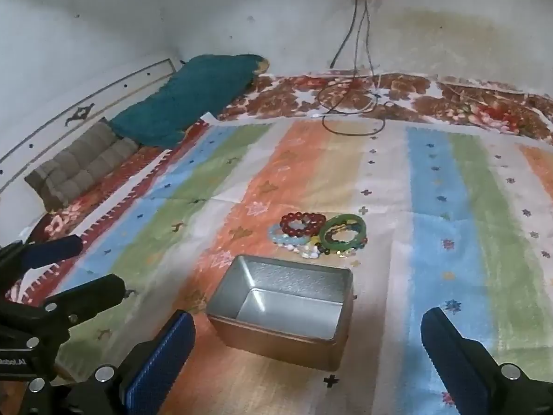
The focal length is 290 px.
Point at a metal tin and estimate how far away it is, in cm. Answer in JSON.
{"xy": [283, 310], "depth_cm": 34.4}
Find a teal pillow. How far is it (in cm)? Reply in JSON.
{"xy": [209, 81], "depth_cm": 90.3}
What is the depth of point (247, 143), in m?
0.72
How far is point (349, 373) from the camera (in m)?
0.28
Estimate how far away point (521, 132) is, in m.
0.68
